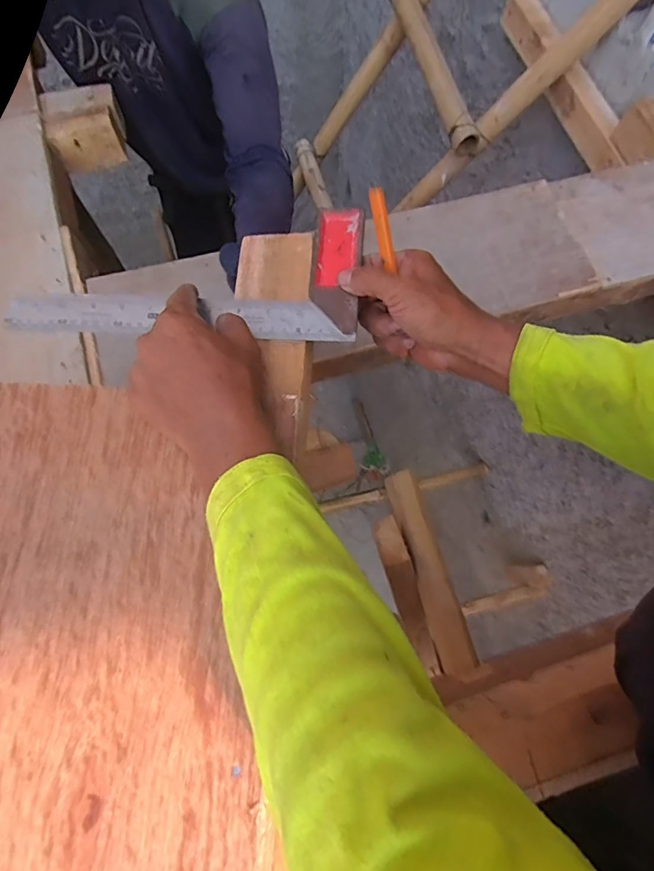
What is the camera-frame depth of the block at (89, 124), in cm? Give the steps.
Edge pixels: (79, 88), (92, 172)
Physical size parallel to the image plane ≈ 14.6 cm
Size in pixels = √((92 − 79)² + (172 − 88)²) = 85 px
Focal length ≈ 450 px
Depth = focal length × physical size ÷ size in pixels = 450 × 14.6 ÷ 85 = 77.3 cm
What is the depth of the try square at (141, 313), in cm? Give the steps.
Edge pixels: (11, 303), (358, 303)
Physical size parallel to the image plane ≈ 29.6 cm
Size in pixels = 358 − 11 = 347 px
Depth = focal length × physical size ÷ size in pixels = 450 × 29.6 ÷ 347 = 38.4 cm
